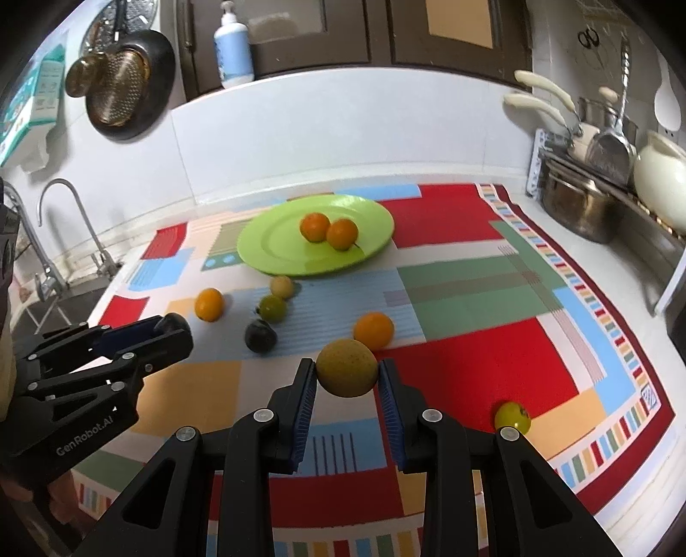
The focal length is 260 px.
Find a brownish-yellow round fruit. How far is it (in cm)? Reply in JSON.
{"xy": [346, 366], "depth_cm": 11.0}
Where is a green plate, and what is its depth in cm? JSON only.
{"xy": [272, 244], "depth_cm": 35.8}
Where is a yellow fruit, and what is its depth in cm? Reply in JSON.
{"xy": [375, 329], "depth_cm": 21.0}
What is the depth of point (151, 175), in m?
0.376
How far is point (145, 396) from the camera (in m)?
0.193
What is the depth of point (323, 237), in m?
0.340
